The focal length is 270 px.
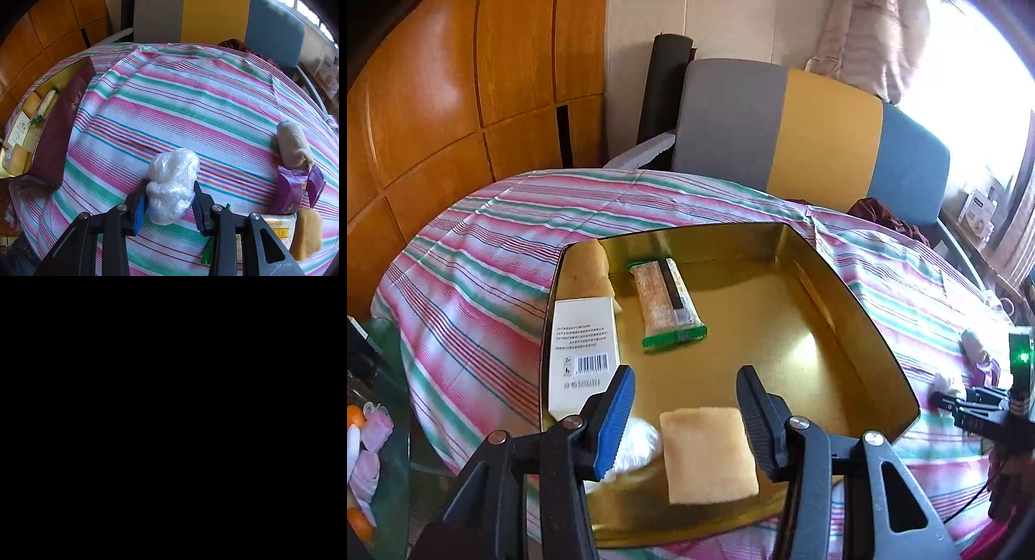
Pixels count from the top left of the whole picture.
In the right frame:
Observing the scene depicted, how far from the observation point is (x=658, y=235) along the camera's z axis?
0.286 m

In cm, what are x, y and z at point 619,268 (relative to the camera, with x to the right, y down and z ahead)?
(-7.7, -3.8, 30.0)

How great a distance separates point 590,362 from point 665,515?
124 millimetres

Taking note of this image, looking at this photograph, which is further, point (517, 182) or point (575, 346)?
point (517, 182)

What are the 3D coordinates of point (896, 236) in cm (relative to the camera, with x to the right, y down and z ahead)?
(46.5, -14.0, 43.1)

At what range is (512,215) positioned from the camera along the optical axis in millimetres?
413

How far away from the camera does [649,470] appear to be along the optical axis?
16.5 centimetres

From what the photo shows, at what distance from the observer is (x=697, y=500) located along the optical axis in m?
0.124

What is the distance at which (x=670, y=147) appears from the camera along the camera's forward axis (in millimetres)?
873

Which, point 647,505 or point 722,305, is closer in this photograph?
point 647,505

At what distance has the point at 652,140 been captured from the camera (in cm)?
79.5

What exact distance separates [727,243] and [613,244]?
0.446 ft

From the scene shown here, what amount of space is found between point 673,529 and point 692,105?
1100 millimetres

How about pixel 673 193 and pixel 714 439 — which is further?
pixel 673 193

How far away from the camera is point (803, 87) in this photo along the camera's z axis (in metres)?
0.624

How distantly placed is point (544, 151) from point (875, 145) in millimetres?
1257

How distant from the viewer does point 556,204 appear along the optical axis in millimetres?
433

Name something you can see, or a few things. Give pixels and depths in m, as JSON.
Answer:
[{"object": "gold tin", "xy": [842, 319], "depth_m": 0.241}, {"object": "green-edged snack pack", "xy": [667, 304], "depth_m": 0.250}, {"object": "white box", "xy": [583, 339], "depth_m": 0.181}, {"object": "sponge block", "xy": [708, 454], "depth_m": 0.144}]
